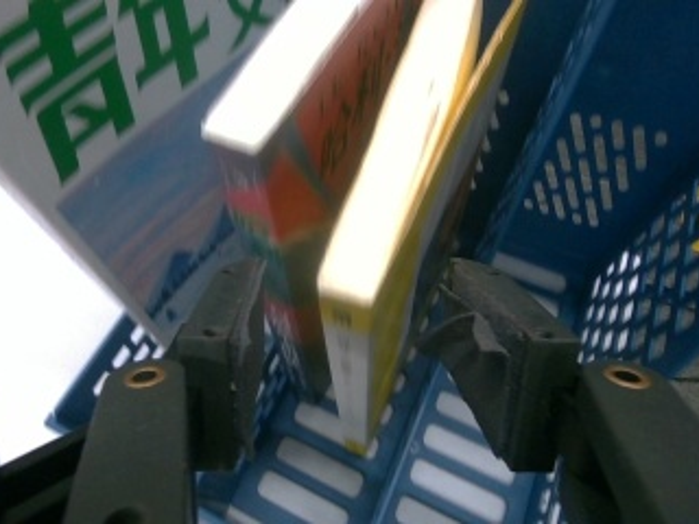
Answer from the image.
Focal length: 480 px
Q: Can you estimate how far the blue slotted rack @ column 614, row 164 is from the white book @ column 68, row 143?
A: Roughly 10.9 inches.
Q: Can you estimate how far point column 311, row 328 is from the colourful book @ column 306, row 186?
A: Roughly 3.5 inches.
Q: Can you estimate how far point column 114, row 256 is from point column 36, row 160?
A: Roughly 2.3 inches.
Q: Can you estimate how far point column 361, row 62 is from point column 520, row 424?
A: Roughly 4.4 inches.
